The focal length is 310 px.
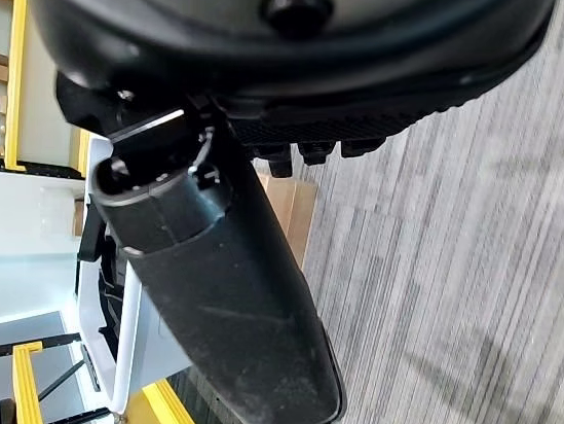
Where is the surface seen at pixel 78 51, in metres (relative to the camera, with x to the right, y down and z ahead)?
(-0.034, -0.026, 0.051)

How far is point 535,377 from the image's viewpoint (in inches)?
20.81

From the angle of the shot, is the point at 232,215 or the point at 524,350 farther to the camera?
the point at 524,350

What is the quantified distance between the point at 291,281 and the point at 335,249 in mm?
834

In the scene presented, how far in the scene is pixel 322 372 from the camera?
9.4 centimetres

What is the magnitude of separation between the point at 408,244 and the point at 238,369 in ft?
2.345

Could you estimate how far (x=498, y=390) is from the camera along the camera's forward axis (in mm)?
568

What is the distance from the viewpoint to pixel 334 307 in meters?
0.883

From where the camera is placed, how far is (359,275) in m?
0.829

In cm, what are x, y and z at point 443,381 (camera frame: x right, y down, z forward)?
(33.8, 35.5, 64.5)

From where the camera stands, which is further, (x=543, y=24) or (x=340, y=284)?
(x=340, y=284)

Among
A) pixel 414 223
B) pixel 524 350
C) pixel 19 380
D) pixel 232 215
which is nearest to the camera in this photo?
pixel 232 215

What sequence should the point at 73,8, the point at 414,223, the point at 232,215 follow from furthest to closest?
1. the point at 414,223
2. the point at 232,215
3. the point at 73,8

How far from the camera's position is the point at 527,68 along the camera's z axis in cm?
57.9

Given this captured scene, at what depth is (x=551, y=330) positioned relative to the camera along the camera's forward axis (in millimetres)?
520

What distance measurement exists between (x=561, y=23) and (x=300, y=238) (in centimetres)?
71.7

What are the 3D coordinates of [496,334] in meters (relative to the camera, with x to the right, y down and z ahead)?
(0.402, 0.231, 0.580)

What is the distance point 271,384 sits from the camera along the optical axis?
8.9 centimetres

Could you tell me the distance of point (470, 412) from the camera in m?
0.602

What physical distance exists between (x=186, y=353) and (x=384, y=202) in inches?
30.00

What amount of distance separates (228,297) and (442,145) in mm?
729

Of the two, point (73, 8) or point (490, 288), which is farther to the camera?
point (490, 288)

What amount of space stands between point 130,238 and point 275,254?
34 mm
